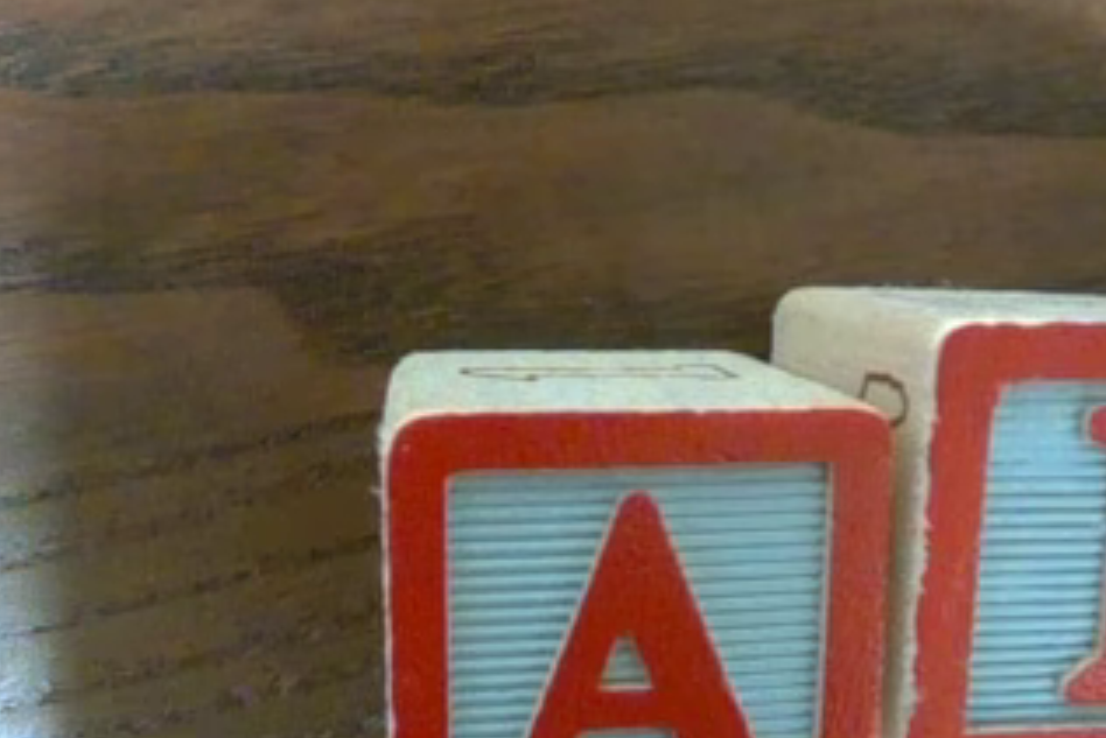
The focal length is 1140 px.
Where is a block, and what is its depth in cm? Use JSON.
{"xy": [638, 494], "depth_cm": 6.4}
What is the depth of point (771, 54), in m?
0.09
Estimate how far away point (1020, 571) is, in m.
0.07
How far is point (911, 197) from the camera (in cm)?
9.6
